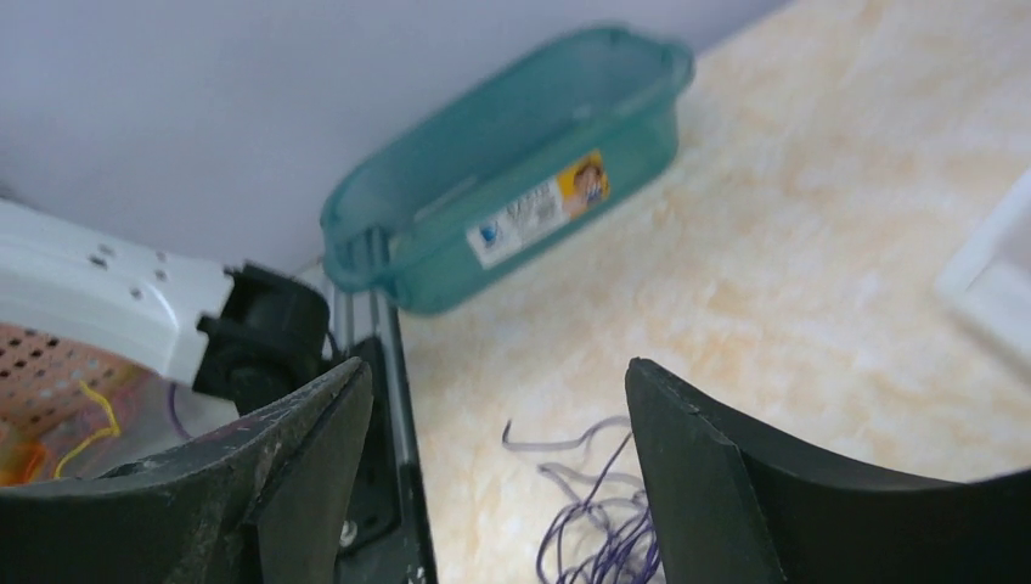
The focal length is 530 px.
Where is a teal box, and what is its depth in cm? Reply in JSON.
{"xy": [427, 213], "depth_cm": 61.5}
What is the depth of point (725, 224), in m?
0.400
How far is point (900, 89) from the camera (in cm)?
41.2
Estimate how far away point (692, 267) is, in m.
0.386
